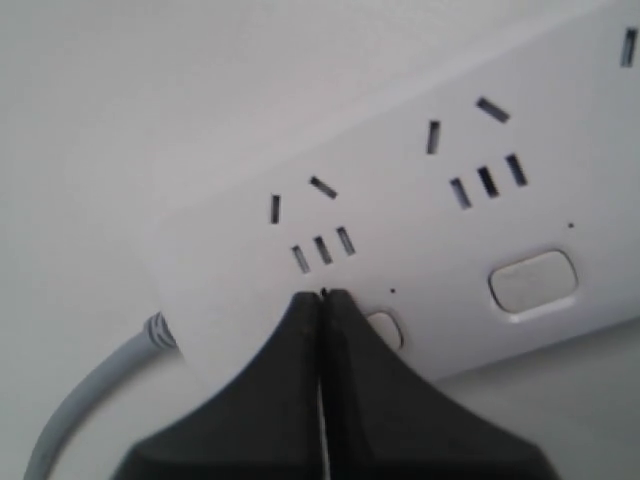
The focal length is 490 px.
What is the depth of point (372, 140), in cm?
11.5
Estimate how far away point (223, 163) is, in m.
0.15
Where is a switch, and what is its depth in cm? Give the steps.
Location: (543, 279)
Edges: (525, 259), (541, 304)
Apparent size = √((541 - 525)² + (304 - 259)²) = 48 px
Physical size ≈ 1.1 cm
Distance = focal length · physical size / apparent size = 490 · 1.1 / 48 = 11.2 cm
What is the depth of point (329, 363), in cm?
9.6
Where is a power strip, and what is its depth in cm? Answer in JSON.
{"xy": [472, 210], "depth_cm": 11.3}
